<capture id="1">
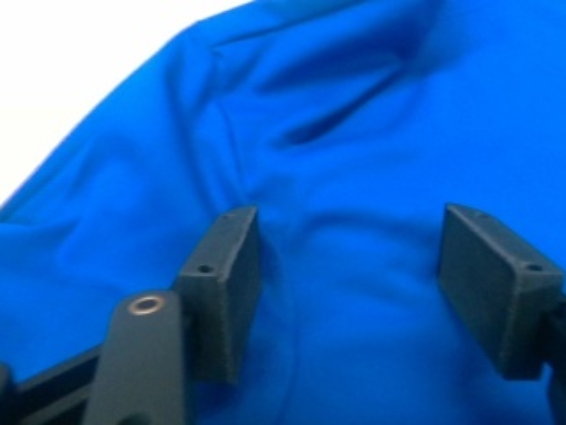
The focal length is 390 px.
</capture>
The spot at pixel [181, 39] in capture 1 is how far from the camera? About 0.158 m.
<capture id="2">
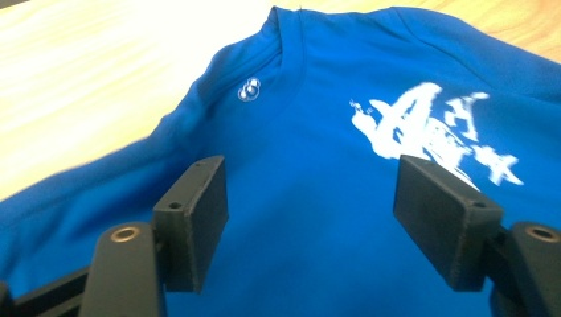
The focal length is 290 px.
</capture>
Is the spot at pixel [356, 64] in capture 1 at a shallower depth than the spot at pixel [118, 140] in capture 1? Nope.
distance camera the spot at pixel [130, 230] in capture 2 About 0.067 m.
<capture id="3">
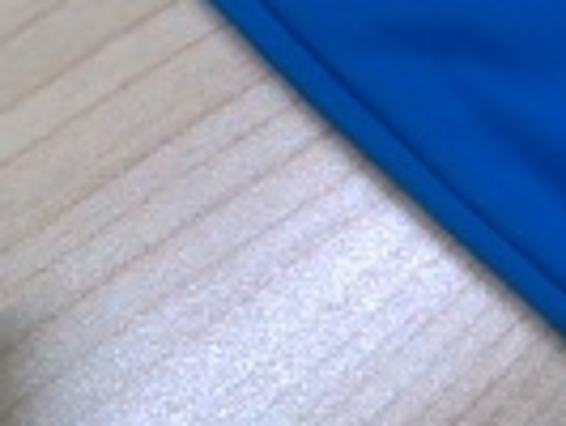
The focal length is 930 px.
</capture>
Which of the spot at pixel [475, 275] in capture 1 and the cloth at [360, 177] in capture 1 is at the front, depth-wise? The spot at pixel [475, 275] in capture 1.
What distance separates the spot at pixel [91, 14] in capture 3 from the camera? About 0.119 m.
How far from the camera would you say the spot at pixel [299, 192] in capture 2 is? About 0.150 m.
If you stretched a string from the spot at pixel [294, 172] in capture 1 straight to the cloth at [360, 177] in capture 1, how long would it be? About 0.021 m.
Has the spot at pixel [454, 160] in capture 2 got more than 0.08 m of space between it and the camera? Yep.
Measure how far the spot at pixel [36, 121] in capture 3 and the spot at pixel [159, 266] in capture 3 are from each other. About 0.025 m.
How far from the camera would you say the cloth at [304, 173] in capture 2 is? About 0.156 m.
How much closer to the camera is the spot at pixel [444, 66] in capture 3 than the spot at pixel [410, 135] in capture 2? 0.059 m.
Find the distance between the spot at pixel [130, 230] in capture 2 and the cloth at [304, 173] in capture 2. About 0.101 m.
